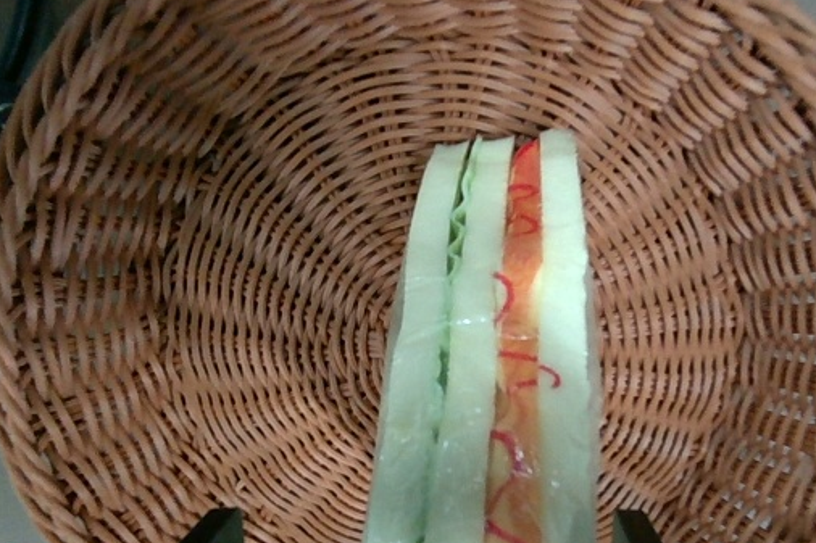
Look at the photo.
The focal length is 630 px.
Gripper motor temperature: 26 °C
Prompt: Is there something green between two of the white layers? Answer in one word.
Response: Yes

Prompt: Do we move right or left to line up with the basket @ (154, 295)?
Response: left

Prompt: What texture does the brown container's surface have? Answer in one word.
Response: Woven

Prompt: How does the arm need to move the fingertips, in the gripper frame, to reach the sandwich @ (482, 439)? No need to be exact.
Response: right 0.01 meters, up 0.03 meters and back 0.01 meters

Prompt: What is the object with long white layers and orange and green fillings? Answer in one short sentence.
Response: It is a sandwich.

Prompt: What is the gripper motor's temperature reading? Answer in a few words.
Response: 26 °C

